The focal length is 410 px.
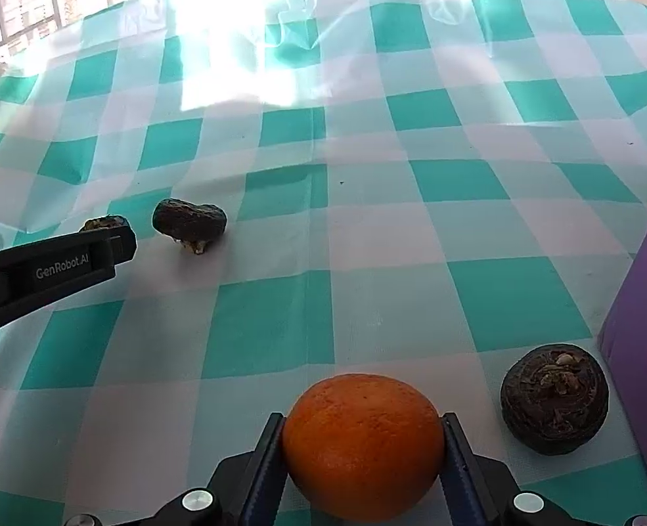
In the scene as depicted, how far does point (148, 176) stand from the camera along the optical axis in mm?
324

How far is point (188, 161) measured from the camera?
33.1 cm

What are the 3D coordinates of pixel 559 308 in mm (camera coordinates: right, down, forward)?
(107, 18, 161)

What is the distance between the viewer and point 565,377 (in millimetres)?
110

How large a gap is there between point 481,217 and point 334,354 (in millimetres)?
124

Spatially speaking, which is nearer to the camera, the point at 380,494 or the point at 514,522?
the point at 514,522

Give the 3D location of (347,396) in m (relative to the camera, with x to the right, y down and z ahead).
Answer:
(0.006, 0.033, 0.098)

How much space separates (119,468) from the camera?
12.7cm

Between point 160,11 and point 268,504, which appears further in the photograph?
point 160,11

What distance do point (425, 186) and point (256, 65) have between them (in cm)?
24.0

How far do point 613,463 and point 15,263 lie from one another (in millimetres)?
203

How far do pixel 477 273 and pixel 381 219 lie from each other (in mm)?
66

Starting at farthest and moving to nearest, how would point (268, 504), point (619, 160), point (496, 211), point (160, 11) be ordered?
point (160, 11) → point (619, 160) → point (496, 211) → point (268, 504)

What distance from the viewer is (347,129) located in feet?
1.091

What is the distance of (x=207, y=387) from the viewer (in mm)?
153

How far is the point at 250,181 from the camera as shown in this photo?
11.12 inches

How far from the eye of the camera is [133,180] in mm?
325

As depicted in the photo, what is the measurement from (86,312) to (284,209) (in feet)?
0.436

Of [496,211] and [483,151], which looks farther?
[483,151]

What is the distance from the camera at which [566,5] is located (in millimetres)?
319

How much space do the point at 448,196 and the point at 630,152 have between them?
0.199m

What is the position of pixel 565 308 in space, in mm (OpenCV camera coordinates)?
(110, 18, 161)

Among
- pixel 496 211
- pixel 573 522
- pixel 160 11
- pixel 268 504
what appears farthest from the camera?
pixel 160 11
